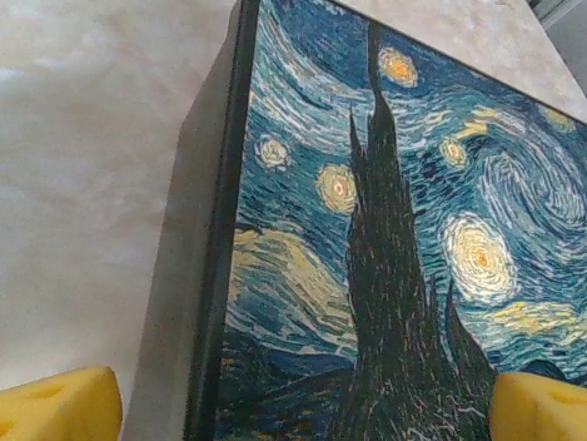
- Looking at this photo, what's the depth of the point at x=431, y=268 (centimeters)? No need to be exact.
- 14 centimeters or so.
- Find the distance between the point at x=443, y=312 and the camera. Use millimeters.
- Approximately 140 millimeters.
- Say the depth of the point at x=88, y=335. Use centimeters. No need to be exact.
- Roughly 17 centimeters.
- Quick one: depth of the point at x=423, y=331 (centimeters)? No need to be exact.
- Roughly 13 centimeters.
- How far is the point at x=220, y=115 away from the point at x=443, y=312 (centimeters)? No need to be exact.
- Close to 9 centimeters.
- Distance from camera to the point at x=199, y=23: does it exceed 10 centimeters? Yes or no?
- yes
